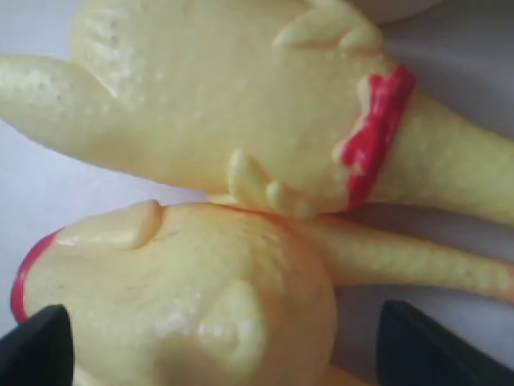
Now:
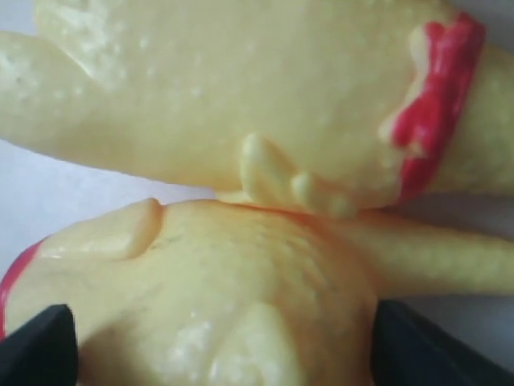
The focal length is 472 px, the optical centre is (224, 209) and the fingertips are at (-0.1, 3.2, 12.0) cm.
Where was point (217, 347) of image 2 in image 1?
[205, 311]
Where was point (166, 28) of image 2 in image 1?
[177, 66]
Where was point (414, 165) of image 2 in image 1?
[357, 180]
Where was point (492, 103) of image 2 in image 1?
[414, 137]
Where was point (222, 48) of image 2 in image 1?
[219, 84]
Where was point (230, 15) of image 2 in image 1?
[226, 59]
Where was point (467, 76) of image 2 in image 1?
[397, 116]
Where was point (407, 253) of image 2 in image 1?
[356, 250]
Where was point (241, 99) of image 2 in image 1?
[231, 123]
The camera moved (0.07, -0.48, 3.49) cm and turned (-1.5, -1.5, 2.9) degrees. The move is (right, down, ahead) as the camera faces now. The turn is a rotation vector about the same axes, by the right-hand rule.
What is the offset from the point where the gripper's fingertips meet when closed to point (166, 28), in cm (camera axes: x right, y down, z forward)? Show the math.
Match in image 1: (177, 66)
Lens distortion: small
Corrected for the turn = (177, 66) rotated by (1.5, 1.5, -2.9) degrees = (182, 55)
Disparity in y = 55 − 28 = 27 px
Pixels from centre = 55 − 209 = -154 px
Depth = (focal length × move down − pixels from centre × move ahead) / disparity = (472 × (-0.48) − (-154) × 3.49) / 27 = (-226.56 − (-537.46)) / 27 = 310.9 / 27 = 11.5 cm
Right of the camera = (x − centre x) × depth / focal length = (166 − 224) × 11.5 / 472 = -1.4 cm
Down from the camera = (y − centre y) × depth / focal length = (28 − 209) × 11.5 / 472 = -4.4 cm
Offset = (right, down, depth) − fingertips = (-1.4, -4.4, 11.5) − (-0.1, 3.2, 12.0) = (-1.3, -7.6, -0.5) cm
If I closed now, would that point be between the fingertips? no
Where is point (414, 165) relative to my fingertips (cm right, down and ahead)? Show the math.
Match in image 1: (357, 180)
Lens distortion: small
Corrected for the turn = (357, 180) rotated by (1.5, 1.5, -2.9) degrees = (369, 160)
Disparity in x = 369 − 414 = -45 px
Pixels from centre = 369 − 224 = 145 px
Depth = (focal length × move right − pixels from centre × move ahead) / disparity = (472 × 0.07 − 145 × 3.49) / (-45) = (33.04 − 506.05) / (-45) = -473.01 / (-45) = 10.5 cm
Right of the camera = (x − centre x) × depth / focal length = (414 − 224) × 10.5 / 472 = 4.2 cm
Down from the camera = (y − centre y) × depth / focal length = (165 − 209) × 10.5 / 472 = -1.0 cm
Offset = (right, down, depth) − fingertips = (4.2, -1.0, 10.5) − (-0.1, 3.2, 12.0) = (4.3, -4.2, -1.5) cm
If I closed now, would that point be between the fingertips? no
